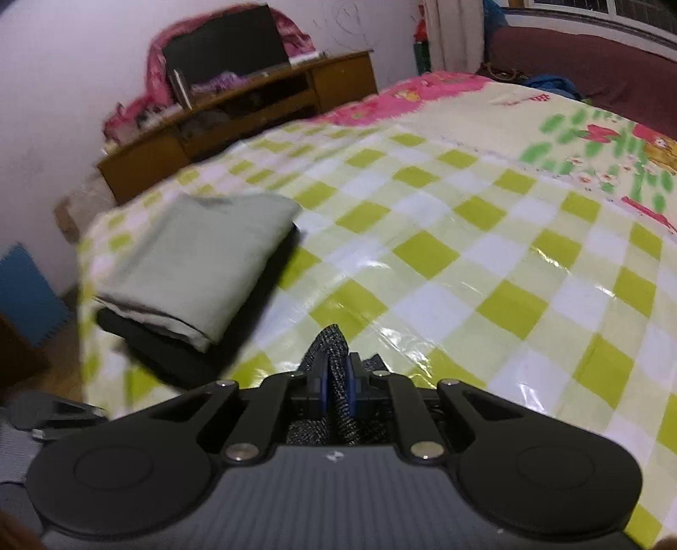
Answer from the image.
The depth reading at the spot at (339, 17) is 1498 mm.
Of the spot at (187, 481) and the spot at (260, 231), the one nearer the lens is the spot at (187, 481).
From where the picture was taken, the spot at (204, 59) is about 1157 mm away.
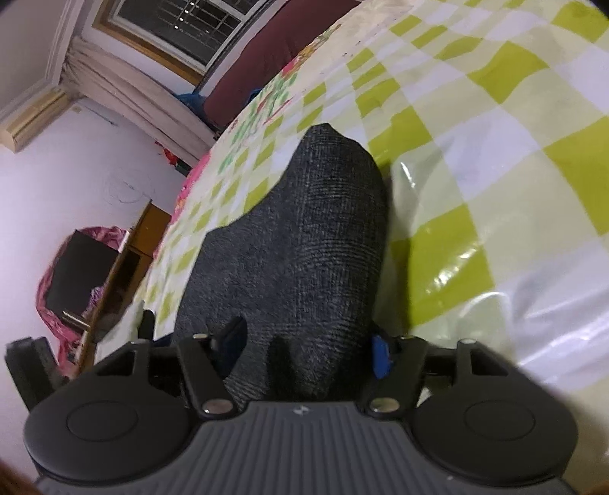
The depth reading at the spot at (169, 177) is 2448 mm.
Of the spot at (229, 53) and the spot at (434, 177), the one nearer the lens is the spot at (434, 177).
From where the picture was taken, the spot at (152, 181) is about 2307 mm away.
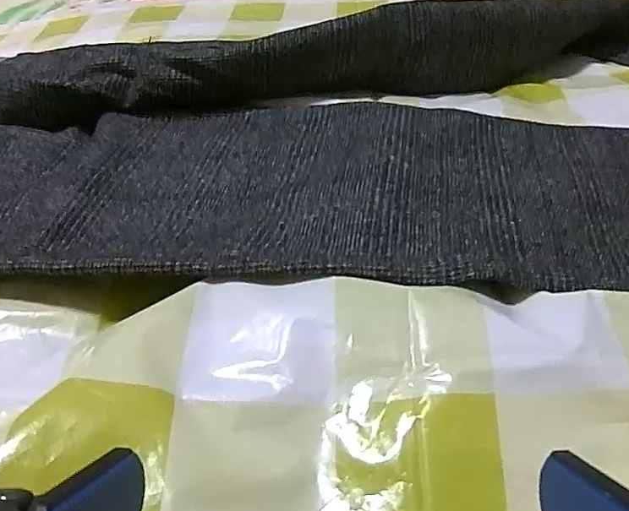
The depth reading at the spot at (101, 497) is 101 mm.
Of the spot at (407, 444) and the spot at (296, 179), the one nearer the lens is the spot at (407, 444).
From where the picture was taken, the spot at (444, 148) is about 342 mm away.
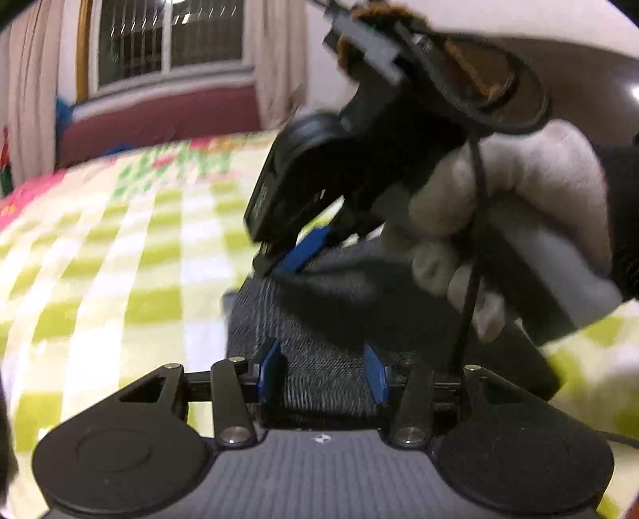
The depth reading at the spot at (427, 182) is 113 mm.
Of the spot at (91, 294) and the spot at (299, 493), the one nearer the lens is the spot at (299, 493).
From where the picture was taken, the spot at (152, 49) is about 1529 mm away.
